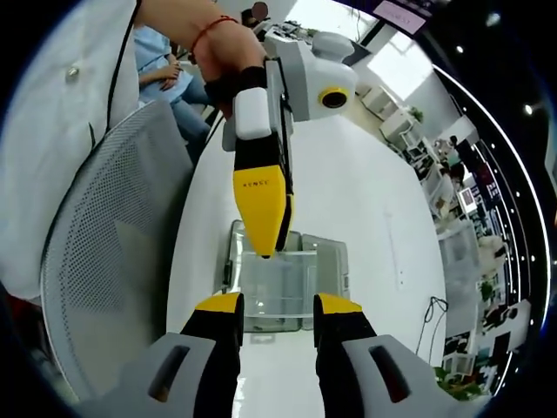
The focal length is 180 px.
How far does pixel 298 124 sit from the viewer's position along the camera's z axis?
52.4 cm

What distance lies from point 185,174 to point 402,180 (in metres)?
0.909

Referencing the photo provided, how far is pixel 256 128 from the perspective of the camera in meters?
0.095

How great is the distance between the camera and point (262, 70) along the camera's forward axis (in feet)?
0.333

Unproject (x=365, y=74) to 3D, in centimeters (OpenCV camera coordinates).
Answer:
(218.2, -348.7, 327.8)

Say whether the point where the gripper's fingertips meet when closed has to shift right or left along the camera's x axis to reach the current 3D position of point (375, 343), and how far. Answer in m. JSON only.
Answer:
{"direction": "right", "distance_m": 0.032}

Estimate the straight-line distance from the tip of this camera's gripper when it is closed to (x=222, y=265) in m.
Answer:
0.169

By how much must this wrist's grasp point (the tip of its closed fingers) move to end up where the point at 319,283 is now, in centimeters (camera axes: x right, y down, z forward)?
(6.7, 6.2, 17.5)

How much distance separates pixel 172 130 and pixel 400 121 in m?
3.944

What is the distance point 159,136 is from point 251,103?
190 millimetres

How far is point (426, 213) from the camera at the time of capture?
0.776m

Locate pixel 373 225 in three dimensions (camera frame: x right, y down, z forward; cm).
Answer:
(27.0, 3.5, 47.8)

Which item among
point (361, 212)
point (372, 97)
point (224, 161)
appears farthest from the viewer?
point (372, 97)

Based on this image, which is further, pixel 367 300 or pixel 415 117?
pixel 415 117

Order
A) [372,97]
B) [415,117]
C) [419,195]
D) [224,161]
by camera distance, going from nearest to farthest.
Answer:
[224,161]
[419,195]
[415,117]
[372,97]

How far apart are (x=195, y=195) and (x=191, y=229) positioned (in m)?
0.061

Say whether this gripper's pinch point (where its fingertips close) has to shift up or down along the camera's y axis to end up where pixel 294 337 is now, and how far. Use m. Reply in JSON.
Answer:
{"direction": "down", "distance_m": 0.150}

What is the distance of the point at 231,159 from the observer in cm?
35.5

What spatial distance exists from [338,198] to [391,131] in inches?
142.78

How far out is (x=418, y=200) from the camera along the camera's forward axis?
776 mm

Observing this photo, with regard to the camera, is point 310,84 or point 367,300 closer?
point 310,84

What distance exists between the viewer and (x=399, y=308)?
39.8cm

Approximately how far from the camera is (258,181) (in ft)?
0.312

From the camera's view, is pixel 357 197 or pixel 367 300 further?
pixel 357 197

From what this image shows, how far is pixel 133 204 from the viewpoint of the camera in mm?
186

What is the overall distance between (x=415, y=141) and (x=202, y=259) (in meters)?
3.700

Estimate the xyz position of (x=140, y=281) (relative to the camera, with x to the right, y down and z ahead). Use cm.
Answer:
(-19.1, 9.5, 18.7)
